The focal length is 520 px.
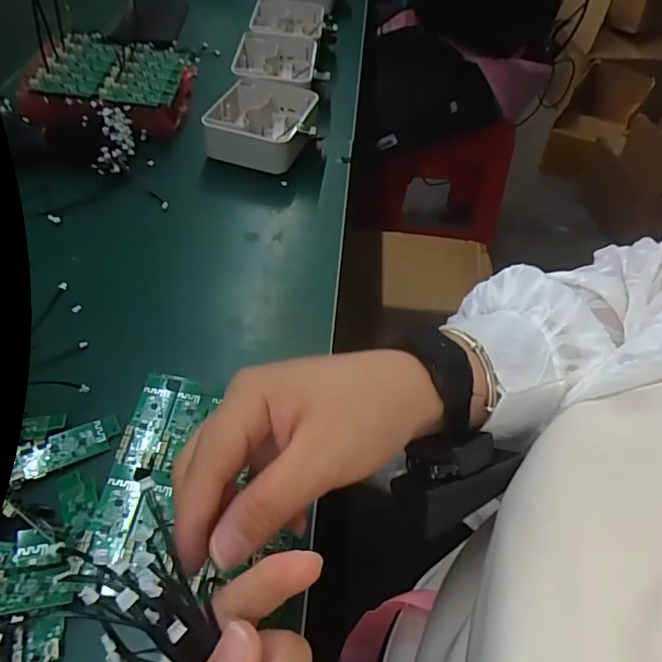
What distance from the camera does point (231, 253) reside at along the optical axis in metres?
0.49

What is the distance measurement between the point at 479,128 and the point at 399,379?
3.374 feet

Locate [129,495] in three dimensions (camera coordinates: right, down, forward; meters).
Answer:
(-0.125, 0.101, 0.319)

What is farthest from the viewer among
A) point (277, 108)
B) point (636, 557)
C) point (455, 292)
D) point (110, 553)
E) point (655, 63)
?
point (655, 63)

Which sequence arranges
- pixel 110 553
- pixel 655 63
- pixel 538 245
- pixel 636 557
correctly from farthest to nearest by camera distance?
1. pixel 655 63
2. pixel 538 245
3. pixel 110 553
4. pixel 636 557

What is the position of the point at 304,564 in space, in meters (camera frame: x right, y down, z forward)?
(-0.010, 0.086, 0.190)

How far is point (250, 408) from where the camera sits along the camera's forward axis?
0.23 meters

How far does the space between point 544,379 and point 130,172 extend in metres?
0.46

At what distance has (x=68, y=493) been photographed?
325 mm

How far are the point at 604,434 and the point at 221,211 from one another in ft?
1.38

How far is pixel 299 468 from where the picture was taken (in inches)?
8.63

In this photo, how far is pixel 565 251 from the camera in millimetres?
1684

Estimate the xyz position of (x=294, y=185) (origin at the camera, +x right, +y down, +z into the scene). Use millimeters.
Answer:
(-40, -160, 567)

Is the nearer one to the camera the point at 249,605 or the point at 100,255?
the point at 249,605

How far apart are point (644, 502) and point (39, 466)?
33.7cm

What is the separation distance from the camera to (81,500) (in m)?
0.32

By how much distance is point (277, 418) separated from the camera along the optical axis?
0.747ft

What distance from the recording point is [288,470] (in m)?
0.22

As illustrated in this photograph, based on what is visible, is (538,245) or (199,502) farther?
(538,245)

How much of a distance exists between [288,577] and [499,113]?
1125mm

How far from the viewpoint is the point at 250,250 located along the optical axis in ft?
1.60

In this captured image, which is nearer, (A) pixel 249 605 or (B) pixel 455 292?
(A) pixel 249 605

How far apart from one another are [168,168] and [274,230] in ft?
0.52
